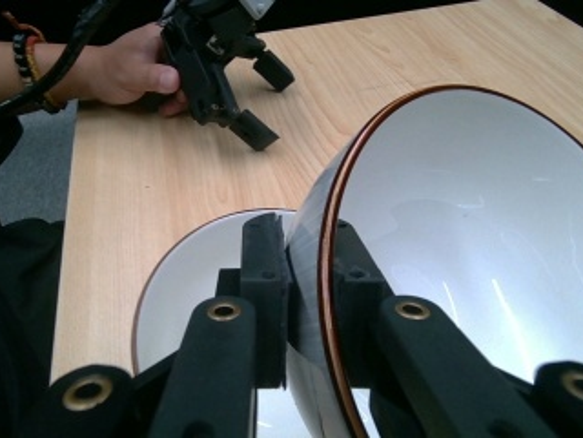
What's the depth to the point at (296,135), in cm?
37.2 centimeters.
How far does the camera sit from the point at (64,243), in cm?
28.6 centimeters.
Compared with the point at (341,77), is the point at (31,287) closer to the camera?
Yes.
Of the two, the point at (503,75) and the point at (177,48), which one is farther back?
The point at (503,75).
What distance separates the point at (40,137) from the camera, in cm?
128.2 centimeters.
